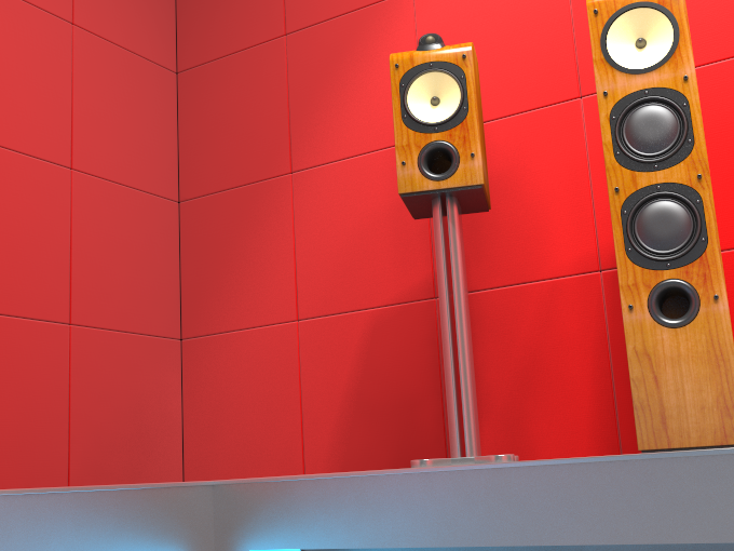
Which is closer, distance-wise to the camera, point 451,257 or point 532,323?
point 451,257

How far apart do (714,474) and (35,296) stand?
1.99 meters

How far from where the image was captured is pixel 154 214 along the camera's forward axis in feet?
10.9

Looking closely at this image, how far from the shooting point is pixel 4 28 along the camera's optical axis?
2881 millimetres

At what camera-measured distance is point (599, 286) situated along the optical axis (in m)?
2.58

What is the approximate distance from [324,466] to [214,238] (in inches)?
35.6

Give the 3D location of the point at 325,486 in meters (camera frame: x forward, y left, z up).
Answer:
(2.01, 0.09, -0.44)

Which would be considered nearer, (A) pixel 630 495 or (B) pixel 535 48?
(A) pixel 630 495

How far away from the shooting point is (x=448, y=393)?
7.24 feet

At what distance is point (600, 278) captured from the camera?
2.59 m

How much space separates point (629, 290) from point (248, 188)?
1649 mm

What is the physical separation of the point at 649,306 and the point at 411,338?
3.35ft

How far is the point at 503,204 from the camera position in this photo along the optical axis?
277cm

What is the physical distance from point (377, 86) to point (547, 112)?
23.6 inches

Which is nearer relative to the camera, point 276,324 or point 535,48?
point 535,48

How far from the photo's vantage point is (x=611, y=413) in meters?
2.52

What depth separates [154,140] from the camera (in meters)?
3.38

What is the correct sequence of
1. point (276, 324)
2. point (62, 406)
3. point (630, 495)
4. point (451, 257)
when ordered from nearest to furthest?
1. point (630, 495)
2. point (451, 257)
3. point (62, 406)
4. point (276, 324)

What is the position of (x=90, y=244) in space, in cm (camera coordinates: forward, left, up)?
(304, 88, 10)

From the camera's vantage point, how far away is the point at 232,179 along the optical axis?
3.32 m

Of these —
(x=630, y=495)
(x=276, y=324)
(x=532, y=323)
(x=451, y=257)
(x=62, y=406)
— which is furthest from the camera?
(x=276, y=324)

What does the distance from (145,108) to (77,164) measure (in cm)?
42

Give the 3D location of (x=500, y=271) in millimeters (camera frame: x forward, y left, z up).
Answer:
(2744, -381, 11)
